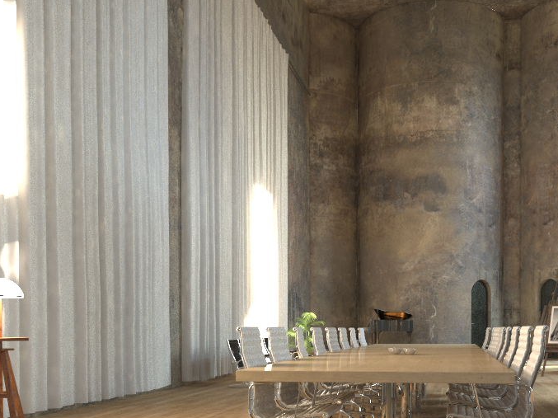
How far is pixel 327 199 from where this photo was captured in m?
25.0

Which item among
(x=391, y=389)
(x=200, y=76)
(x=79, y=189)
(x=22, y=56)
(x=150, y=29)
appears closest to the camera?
(x=391, y=389)

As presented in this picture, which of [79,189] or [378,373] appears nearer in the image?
[378,373]

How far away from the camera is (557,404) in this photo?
9.01 m

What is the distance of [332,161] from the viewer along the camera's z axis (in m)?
25.3

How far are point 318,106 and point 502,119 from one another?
6.27 m

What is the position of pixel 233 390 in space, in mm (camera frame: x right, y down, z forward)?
(-762, 2950, 11679)

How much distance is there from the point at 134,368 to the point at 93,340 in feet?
3.67

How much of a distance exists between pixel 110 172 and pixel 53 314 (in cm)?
242

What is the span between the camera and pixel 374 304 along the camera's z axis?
2418 cm

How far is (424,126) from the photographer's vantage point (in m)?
24.0

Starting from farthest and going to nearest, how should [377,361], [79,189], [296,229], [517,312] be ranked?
[517,312] > [296,229] > [79,189] > [377,361]

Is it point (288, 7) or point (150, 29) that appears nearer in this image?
point (150, 29)

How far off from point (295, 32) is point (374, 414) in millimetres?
17143

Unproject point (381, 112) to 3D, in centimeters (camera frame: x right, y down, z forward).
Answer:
(342, -315, 2494)

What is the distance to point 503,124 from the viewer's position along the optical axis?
25253 mm

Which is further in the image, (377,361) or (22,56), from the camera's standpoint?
(22,56)

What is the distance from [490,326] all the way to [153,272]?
15236 millimetres

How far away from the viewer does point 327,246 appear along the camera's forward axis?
24.7m

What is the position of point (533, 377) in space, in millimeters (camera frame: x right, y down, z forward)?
(1534, 994, 4177)

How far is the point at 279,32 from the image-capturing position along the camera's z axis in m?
21.4

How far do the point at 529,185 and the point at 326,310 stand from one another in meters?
7.95

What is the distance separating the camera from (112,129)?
34.5ft
